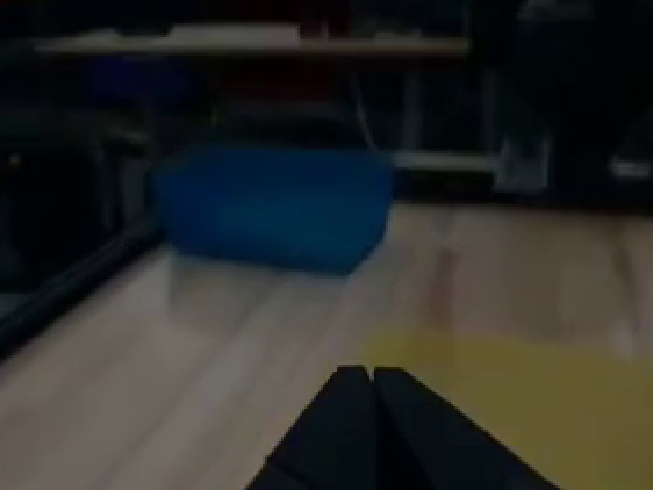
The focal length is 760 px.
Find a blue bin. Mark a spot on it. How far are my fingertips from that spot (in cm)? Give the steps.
Where the fingertips would meet: at (374, 407), depth ≈ 11.0 cm
Blue bin: at (277, 207), depth ≈ 59.0 cm
Ahead = object depth - fingertip depth = 59.0 - 11.0 = 48.0 cm
Right of the fingertips ≈ -3.1 cm
Down from the fingertips ≈ -7.3 cm
Distance = sqrt(ahead^2 + right^2 + down^2) = sqrt(48.0^2 + (-3.1)^2 + (-7.3)^2) = 48.7 cm
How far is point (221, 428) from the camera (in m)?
0.409
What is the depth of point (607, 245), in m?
0.631
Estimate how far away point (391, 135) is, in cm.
320.6
